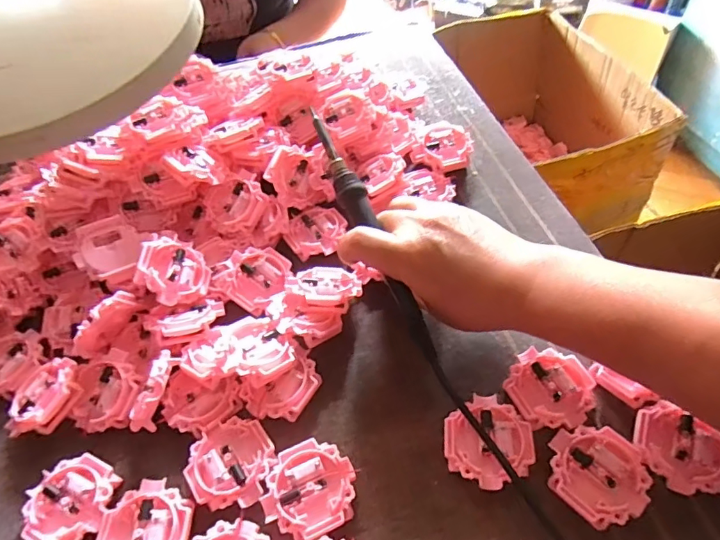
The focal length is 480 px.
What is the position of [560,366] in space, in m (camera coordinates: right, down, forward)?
(0.132, 0.063, 0.315)

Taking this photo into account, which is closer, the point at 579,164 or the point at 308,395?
the point at 308,395

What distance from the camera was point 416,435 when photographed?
31.1cm

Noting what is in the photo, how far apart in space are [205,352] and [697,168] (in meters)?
1.45

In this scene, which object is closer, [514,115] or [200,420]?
[200,420]

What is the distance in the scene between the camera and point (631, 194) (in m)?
0.81

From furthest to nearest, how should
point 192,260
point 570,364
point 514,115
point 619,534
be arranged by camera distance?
point 514,115 → point 192,260 → point 570,364 → point 619,534

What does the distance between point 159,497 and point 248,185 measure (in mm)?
237

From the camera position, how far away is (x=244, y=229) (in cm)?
40.4

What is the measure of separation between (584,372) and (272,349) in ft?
0.68

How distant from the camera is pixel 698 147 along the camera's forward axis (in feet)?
4.32

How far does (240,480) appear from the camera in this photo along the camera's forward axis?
11.60 inches

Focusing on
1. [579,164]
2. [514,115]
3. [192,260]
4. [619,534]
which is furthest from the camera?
[514,115]

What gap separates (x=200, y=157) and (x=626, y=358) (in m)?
0.35

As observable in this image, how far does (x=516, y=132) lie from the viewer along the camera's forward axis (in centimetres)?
113.0

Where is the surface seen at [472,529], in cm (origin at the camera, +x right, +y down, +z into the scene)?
(6.5, 14.9, 27.6)

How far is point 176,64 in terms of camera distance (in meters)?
0.18

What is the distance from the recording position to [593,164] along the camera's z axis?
734 mm

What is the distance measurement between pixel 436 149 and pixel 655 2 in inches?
55.58

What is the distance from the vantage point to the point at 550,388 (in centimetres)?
30.9

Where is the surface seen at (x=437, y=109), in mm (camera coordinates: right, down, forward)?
(85, -176, 529)

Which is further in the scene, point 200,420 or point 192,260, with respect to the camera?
point 192,260

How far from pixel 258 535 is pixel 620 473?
21.0 cm
